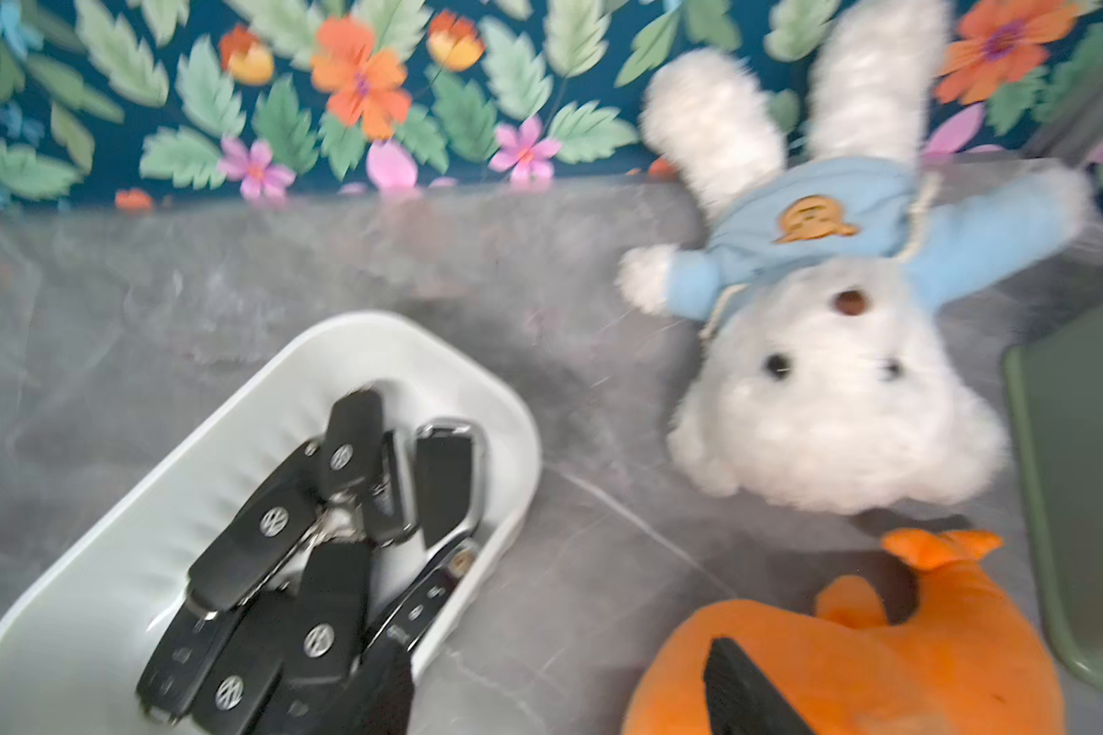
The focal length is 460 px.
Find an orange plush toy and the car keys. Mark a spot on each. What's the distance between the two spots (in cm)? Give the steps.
Orange plush toy: at (864, 685), depth ≈ 16.3 cm
Car keys: at (329, 594), depth ≈ 24.0 cm
Difference across the image ≈ 22.4 cm
Depth difference = 24.0 - 16.3 = 7.7 cm
Total distance = sqrt(difference across the image^2 + depth difference^2) = sqrt(22.4^2 + 7.7^2) = 23.7 cm
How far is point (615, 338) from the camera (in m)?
0.33
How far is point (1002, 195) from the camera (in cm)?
24.0
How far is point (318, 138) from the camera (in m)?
0.40
